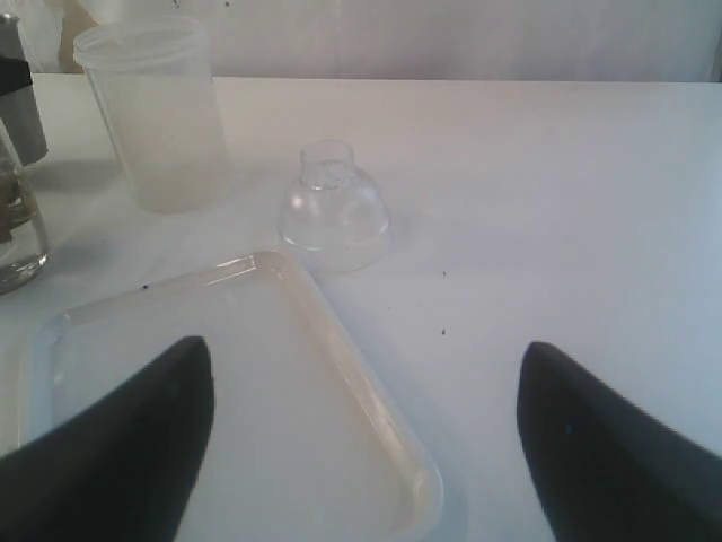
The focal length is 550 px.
To line the gripper up with the tray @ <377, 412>, it should move 0.01 m to the right and 0.11 m down.
Along where the gripper points, the separation between its tips and the dome lid is 0.28 m.
To line up with the dome lid, the gripper must shift left.
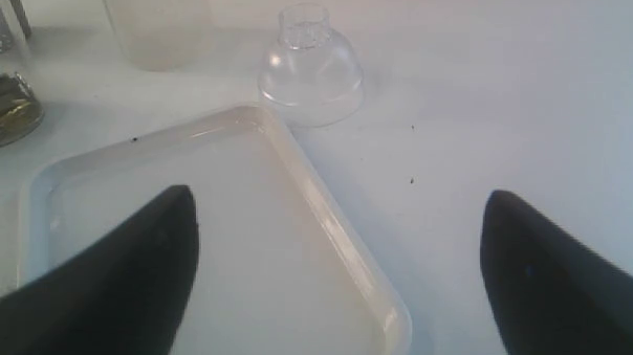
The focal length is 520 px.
Along where the gripper points, the separation between its tips and the tray @ <335, 234> is 0.16 m.
